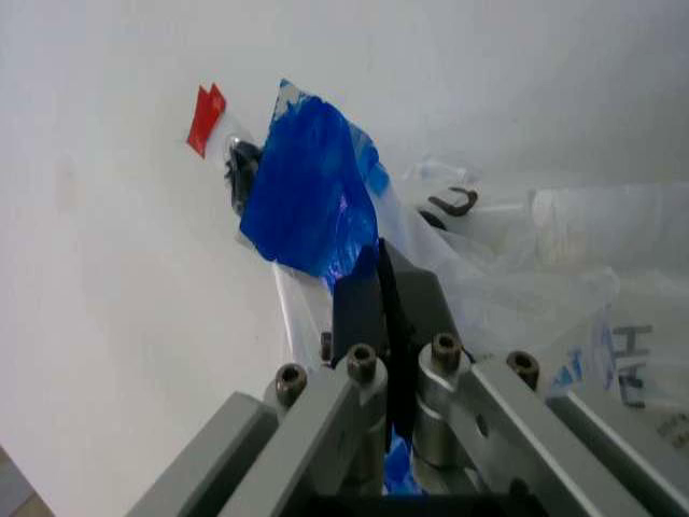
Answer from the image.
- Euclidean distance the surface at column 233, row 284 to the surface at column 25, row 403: 59 centimetres
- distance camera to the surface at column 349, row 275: 13 centimetres
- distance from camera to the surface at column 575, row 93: 24 centimetres
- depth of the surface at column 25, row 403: 67 centimetres
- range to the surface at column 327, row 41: 29 centimetres
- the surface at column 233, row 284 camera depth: 39 centimetres
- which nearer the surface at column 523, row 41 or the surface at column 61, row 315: the surface at column 523, row 41
